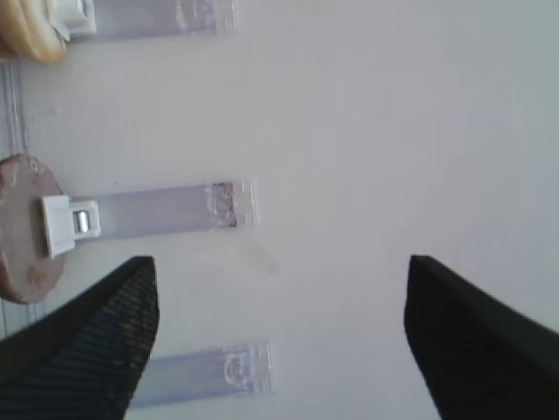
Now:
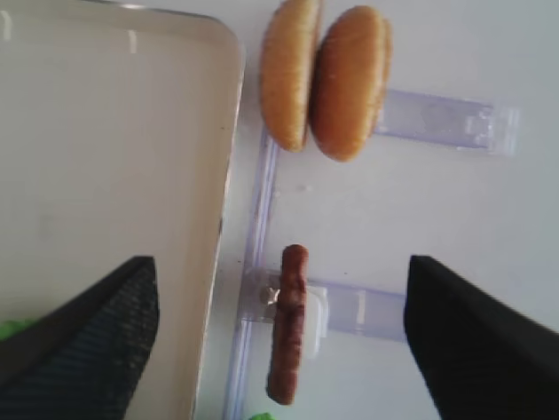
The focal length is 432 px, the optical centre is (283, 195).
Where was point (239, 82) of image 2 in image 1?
out of view
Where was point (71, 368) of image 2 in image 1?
on the gripper
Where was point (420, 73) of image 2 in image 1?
out of view
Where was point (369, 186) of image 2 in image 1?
[117, 93]
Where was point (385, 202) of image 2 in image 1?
[137, 105]
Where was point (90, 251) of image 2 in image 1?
out of view
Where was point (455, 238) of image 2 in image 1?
[212, 122]
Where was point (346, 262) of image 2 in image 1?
[115, 172]
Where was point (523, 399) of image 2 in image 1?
on the gripper
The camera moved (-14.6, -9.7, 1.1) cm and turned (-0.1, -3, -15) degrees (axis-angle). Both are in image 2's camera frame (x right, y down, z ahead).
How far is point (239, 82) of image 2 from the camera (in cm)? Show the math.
Same point in image 1: out of view, so can't triangulate
Estimated depth ~ 31.6 cm
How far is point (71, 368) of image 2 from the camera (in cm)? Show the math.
Same point in image 1: it moves with the camera, so can't triangulate
Estimated depth ~ 7.5 cm
